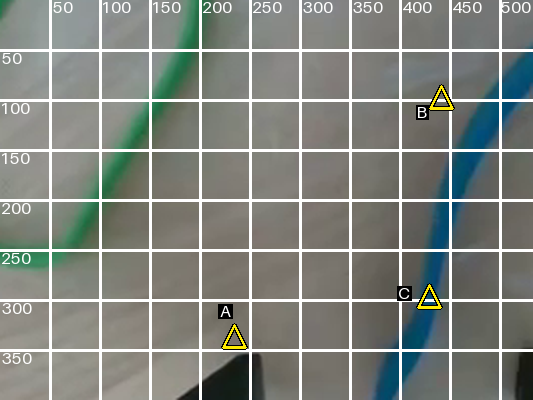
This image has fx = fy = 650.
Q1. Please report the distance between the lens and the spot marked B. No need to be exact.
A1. About 96 millimeters.

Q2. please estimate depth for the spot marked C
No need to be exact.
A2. About 103 millimeters.

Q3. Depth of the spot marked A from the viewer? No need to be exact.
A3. About 114 millimeters.

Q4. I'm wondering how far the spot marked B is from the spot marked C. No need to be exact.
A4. About 32 millimeters.

